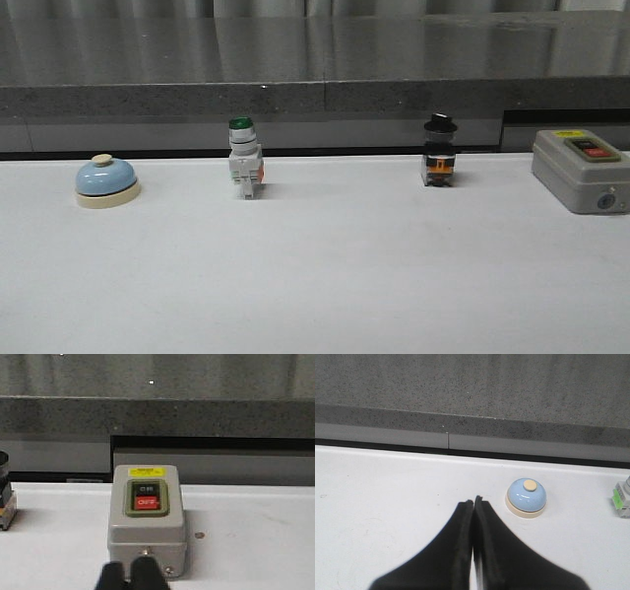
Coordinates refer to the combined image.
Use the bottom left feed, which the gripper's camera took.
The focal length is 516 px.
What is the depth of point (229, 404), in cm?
48.3
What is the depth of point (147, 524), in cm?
37.9
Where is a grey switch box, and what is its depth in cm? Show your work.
Pixel: (148, 516)
Edges: (109, 521), (186, 523)
Apparent size = √((186 − 109)² + (523 − 521)²) = 77 px
Physical size ≈ 5.7 cm
Distance = focal length × physical size ÷ apparent size = 516 × 5.7 ÷ 77 = 38.2 cm
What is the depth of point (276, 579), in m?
0.397
